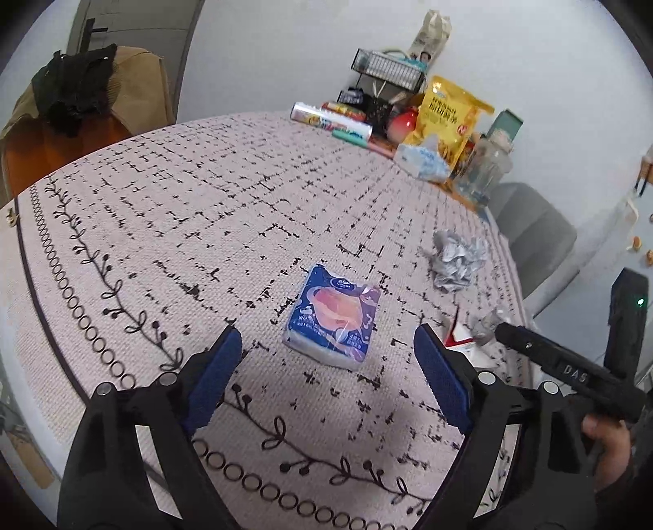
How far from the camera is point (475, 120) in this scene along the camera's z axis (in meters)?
0.569

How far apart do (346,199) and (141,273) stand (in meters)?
0.259

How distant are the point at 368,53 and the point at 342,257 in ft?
2.918

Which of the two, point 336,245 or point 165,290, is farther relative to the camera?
point 336,245

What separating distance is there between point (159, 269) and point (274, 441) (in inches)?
5.57

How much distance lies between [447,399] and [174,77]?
1990mm

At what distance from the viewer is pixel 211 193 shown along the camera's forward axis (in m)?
0.240

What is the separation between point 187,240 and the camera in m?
0.186

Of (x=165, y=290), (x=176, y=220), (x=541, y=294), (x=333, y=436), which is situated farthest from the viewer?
(x=541, y=294)

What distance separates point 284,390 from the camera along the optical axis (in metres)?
0.134

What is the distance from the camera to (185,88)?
3.986 feet

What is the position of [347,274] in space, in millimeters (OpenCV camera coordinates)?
(19, 12, 224)

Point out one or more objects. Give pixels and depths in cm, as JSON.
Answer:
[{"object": "blue tissue pack", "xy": [332, 321], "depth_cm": 15.6}]

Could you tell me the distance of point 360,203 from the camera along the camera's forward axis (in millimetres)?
333

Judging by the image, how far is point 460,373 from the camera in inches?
2.96

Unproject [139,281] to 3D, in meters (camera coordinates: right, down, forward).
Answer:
(-0.134, 0.015, 0.144)

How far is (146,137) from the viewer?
29.1 cm

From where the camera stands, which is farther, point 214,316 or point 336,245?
point 336,245
